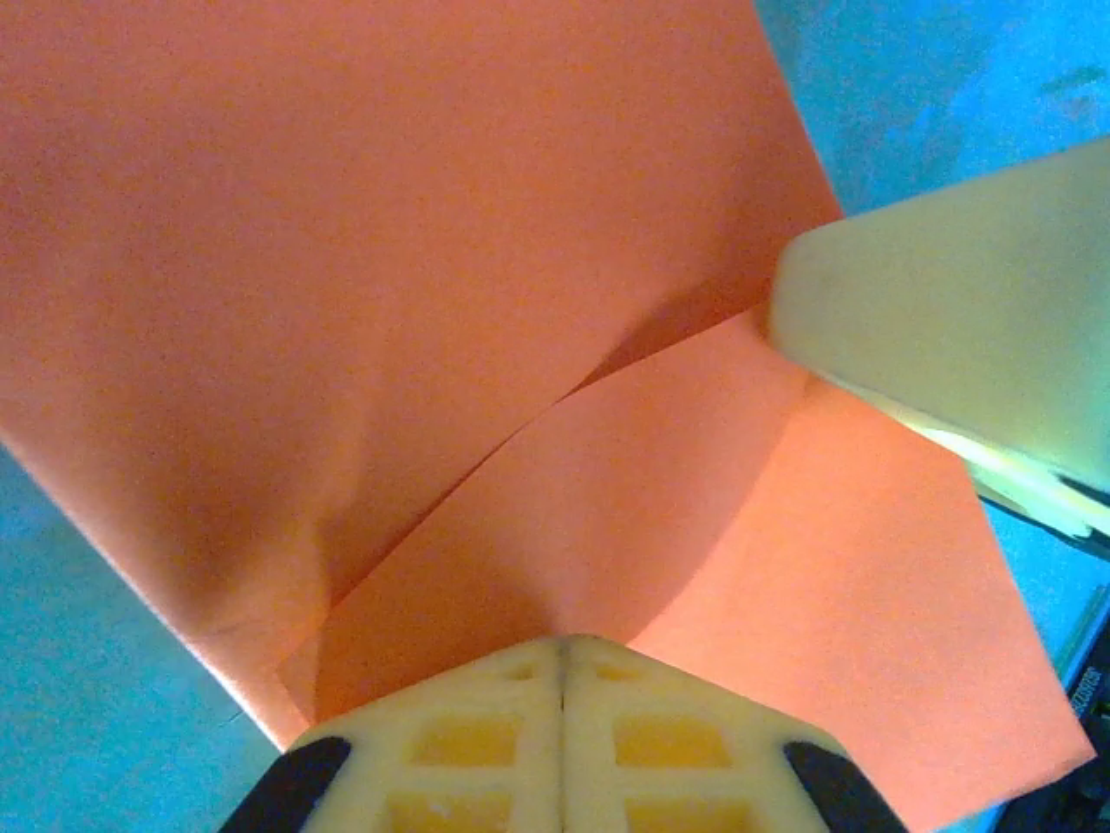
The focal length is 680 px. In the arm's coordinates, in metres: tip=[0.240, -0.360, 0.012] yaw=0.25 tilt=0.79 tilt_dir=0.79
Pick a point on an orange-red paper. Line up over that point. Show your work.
Orange-red paper: pixel (330, 243)
Spot straight below the gripper: (562, 629)
Error right in the image: about -0.033 m
Error up in the image: about 0.050 m
Image right, in the arm's axes = (cos(yaw), sin(yaw)) = (cos(0.25), sin(0.25)) = (0.969, 0.247)
Image up, in the arm's axes = (-sin(yaw), cos(yaw)) = (-0.247, 0.969)
Move = error right * image right + error up * image up = -0.033 * (0.969, 0.247) + 0.050 * (-0.247, 0.969) = (-0.044, 0.040) m
Target = tip + move = (0.240, -0.360) + (-0.044, 0.040) = (0.196, -0.320) m
Length of the move = sqrt((-0.044)^2 + 0.040^2) = 0.059 m
Already lined up (within 0.02 m)? 0.059 >= 0.02, so no
